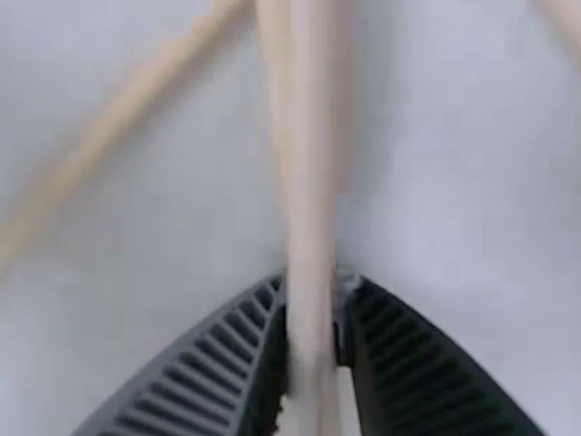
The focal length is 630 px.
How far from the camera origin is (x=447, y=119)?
115mm

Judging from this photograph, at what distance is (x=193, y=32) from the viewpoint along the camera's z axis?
0.105 meters

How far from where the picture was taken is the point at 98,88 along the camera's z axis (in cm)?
10.9

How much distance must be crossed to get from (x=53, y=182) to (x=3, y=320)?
3.4cm

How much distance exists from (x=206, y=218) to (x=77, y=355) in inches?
1.67

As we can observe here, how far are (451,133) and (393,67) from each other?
17 mm

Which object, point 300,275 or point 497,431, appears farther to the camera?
point 300,275

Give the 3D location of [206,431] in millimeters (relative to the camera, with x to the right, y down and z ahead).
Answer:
(-12, 30, 95)

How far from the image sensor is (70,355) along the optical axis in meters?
0.140

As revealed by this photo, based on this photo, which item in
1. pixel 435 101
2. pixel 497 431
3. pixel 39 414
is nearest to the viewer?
pixel 497 431

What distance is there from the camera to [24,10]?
102 mm

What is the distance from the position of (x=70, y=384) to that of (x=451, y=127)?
97mm

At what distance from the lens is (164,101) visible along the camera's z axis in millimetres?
111

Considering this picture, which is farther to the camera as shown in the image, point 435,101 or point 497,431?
point 435,101

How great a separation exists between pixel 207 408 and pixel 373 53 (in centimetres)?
6.4

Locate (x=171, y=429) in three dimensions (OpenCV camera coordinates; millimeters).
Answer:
(-17, 30, 95)

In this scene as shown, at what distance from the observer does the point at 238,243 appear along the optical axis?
0.418ft

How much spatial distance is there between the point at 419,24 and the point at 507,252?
5.2 centimetres

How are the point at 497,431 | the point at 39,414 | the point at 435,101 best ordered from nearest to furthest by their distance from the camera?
the point at 497,431
the point at 435,101
the point at 39,414

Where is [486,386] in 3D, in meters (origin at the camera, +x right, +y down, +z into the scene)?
(0.030, 0.026, 0.099)

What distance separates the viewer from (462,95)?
112 mm

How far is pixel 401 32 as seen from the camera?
4.25 inches
